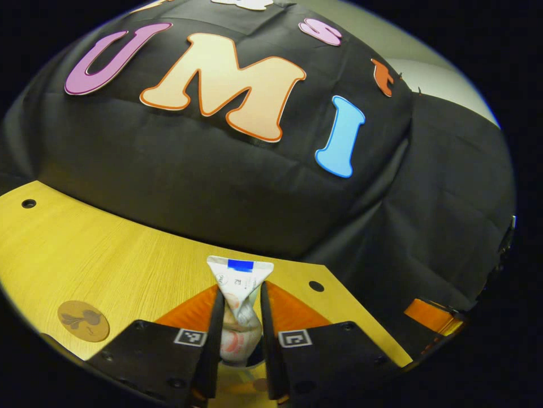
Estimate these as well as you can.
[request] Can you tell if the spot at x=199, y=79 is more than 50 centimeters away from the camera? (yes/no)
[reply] No
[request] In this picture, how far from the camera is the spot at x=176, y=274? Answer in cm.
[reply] 28.9 centimeters
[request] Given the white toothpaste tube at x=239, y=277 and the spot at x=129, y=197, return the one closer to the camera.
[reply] The white toothpaste tube at x=239, y=277
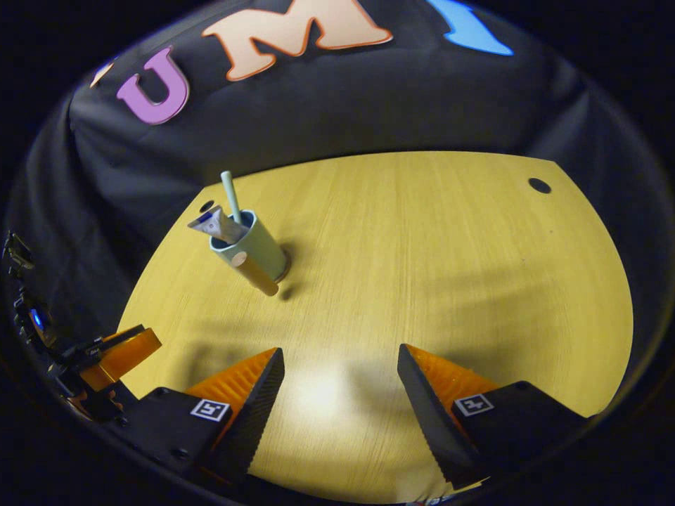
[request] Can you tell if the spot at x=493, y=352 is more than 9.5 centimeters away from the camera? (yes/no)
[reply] Yes
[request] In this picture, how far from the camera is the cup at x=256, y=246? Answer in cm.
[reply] 31.1 centimeters
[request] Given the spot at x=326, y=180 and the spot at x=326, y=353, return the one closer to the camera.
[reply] The spot at x=326, y=353
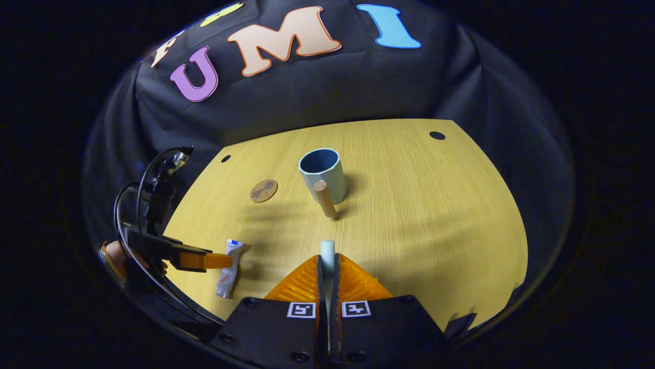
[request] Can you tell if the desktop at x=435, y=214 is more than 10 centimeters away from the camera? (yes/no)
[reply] Yes
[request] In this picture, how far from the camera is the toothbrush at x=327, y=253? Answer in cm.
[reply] 13.4 centimeters
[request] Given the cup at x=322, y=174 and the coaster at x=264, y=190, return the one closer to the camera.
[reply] The cup
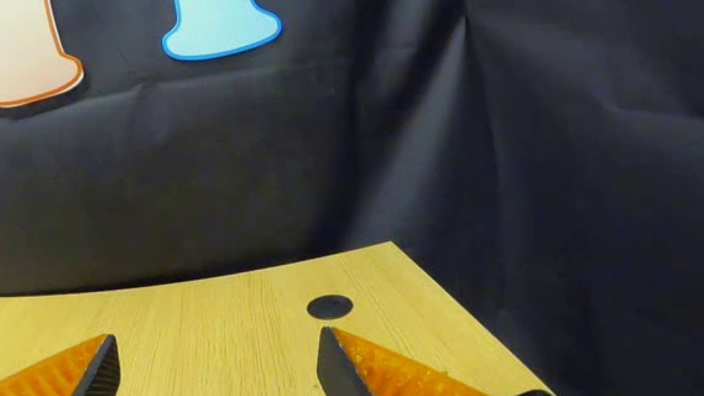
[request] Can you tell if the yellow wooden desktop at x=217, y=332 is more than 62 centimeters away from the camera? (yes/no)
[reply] No
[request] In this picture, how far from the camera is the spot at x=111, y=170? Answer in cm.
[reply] 47.1 centimeters
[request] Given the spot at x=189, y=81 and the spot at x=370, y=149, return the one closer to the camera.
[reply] The spot at x=189, y=81
